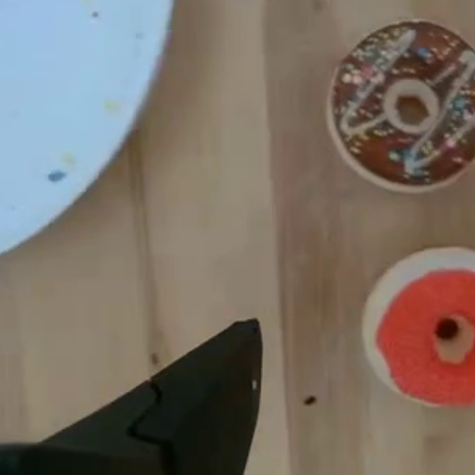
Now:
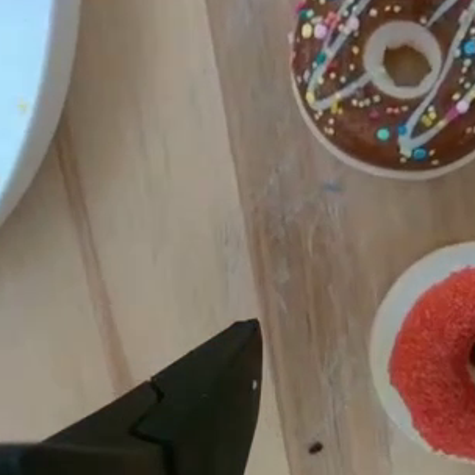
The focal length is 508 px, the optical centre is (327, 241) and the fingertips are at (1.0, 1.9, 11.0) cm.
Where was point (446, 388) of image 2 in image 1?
[416, 352]
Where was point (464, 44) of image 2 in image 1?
[455, 101]
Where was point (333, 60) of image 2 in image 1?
[364, 100]
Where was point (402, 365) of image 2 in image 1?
[386, 335]
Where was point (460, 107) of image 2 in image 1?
[449, 143]
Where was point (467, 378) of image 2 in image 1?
[432, 346]
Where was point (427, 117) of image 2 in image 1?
[425, 148]
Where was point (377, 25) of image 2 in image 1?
[396, 80]
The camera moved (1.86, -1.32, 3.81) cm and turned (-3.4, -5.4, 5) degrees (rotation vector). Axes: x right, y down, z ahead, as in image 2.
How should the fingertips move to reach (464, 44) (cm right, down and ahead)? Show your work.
Same point in image 1: (455, 101)
Lens distortion: small
Without the rotation = (455, 101) rotated by (3.4, 5.4, -5) degrees = (495, 50)
Parallax in x = 495 - 464 = 31 px
Pixels from centre = 495 - 327 = 168 px
Depth = (focal length * move right - pixels from centre * move ahead) / parallax = (508 * 1.86 - 168 * 3.81) / 31 = (944.88 - 640.08) / 31 = 304.8 / 31 = 9.8 cm
Right of the camera = (x - centre x) * depth / focal length = (464 - 327) * 9.8 / 508 = 2.6 cm
Down from the camera = (y - centre y) * depth / focal length = (44 - 241) * 9.8 / 508 = -3.8 cm
From the fingertips = (right, down, depth) - fingertips = (2.6, -3.8, 9.8) - (1.0, 1.9, 11.0) = (1.6, -5.7, -1.2) cm
If I closed now, would that point be between the fingertips? no
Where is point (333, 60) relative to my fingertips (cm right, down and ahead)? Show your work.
Same point in image 1: (364, 100)
Lens distortion: small
Without the rotation = (364, 100) rotated by (3.4, 5.4, -5) degrees = (400, 60)
Parallax in x = 400 - 333 = 67 px
Pixels from centre = 400 - 327 = 73 px
Depth = (focal length * move right - pixels from centre * move ahead) / parallax = (508 * 1.86 - 73 * 3.81) / 67 = (944.88 - 278.13) / 67 = 666.75 / 67 = 10.0 cm
Right of the camera = (x - centre x) * depth / focal length = (333 - 327) * 10.0 / 508 = 0.1 cm
Down from the camera = (y - centre y) * depth / focal length = (60 - 241) * 10.0 / 508 = -3.6 cm
From the fingertips = (right, down, depth) - fingertips = (0.1, -3.6, 10.0) - (1.0, 1.9, 11.0) = (-0.9, -5.5, -1.0) cm
If I closed now, would that point be between the fingertips? no
